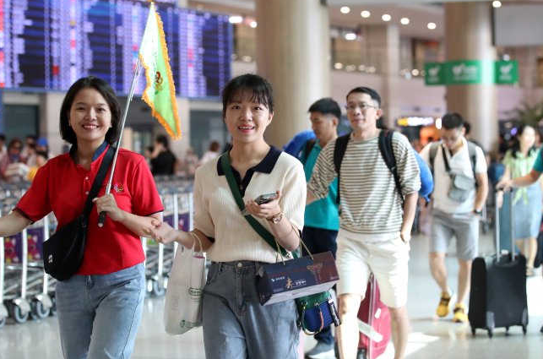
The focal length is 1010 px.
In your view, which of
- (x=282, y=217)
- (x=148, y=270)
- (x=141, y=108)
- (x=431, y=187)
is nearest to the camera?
(x=282, y=217)

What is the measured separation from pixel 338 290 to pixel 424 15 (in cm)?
2760

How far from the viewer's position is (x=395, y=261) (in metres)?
5.87

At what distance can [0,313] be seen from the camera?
8797mm

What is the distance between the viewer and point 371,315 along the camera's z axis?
21.9 feet

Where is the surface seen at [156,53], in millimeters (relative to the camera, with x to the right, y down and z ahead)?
(-500, -548, 4397)

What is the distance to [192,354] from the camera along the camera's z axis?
24.3ft

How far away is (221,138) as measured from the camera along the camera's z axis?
1021 inches

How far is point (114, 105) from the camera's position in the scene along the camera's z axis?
418cm

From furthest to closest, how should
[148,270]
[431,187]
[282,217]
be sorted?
[148,270] > [431,187] > [282,217]

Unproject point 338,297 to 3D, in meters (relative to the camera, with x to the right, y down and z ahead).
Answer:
(0.40, 0.70, 5.97)

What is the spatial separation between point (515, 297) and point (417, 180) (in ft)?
7.43

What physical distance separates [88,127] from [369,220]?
224 centimetres

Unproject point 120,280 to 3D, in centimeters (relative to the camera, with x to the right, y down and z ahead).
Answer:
(-60, 40, 403)

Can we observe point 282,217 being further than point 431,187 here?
No

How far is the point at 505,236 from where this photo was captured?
1223 centimetres

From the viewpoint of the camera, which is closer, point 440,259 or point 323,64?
point 440,259

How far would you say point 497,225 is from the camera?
8.02 meters

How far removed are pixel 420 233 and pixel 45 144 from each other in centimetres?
683

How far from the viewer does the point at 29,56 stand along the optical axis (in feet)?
54.9

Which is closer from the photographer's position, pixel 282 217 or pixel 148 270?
pixel 282 217

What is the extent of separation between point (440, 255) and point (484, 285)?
3.08 ft

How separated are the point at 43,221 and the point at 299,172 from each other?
5557 mm
